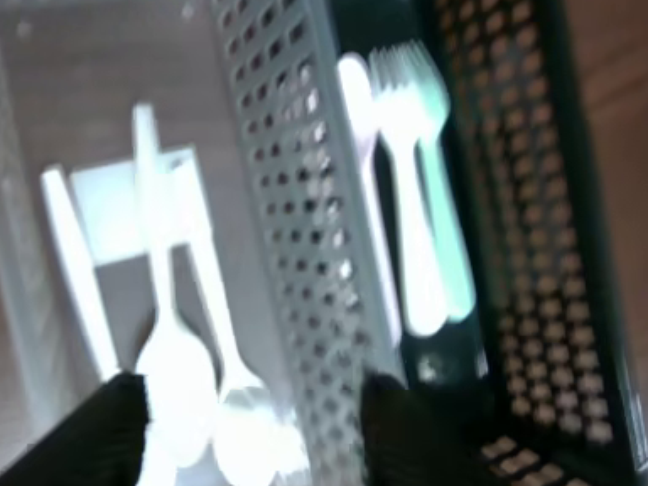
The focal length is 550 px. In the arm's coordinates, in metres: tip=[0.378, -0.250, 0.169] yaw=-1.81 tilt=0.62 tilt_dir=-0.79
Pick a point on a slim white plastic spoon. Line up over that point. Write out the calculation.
Slim white plastic spoon: at (98, 333)
Where the gripper would land: (113, 300)
Offset right in the image ≈ -0.006 m
Offset up in the image ≈ -0.016 m
Image right, in the arm's axes = (cos(yaw), sin(yaw)) = (cos(-1.81), sin(-1.81)) = (-0.237, -0.972)
Image up, in the arm's axes = (-sin(yaw), cos(yaw)) = (0.972, -0.237)
Move = offset right * image right + offset up * image up = -0.006 * (-0.237, -0.972) + (-0.016) * (0.972, -0.237) = (-0.014, 0.010) m
New position = tip + move = (0.378, -0.250) + (-0.014, 0.010) = (0.364, -0.240) m
Length of the move = sqrt((-0.014)^2 + 0.010^2) = 0.017 m
Lined up before moving (within 0.02 m)? 0.017 < 0.02, so yes
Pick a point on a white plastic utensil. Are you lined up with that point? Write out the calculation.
White plastic utensil: at (405, 124)
Where the gripper would land: (113, 300)
Offset right in the image ≈ 0.147 m
Offset up in the image ≈ 0.090 m
Image right, in the arm's axes = (cos(yaw), sin(yaw)) = (cos(-1.81), sin(-1.81)) = (-0.237, -0.972)
Image up, in the arm's axes = (-sin(yaw), cos(yaw)) = (0.972, -0.237)
Move = offset right * image right + offset up * image up = 0.147 * (-0.237, -0.972) + 0.090 * (0.972, -0.237) = (0.053, -0.164) m
New position = tip + move = (0.378, -0.250) + (0.053, -0.164) = (0.431, -0.414) m
Length of the move = sqrt(0.053^2 + (-0.164)^2) = 0.172 m
Lined up (within 0.02 m)? 0.172 >= 0.02, so no
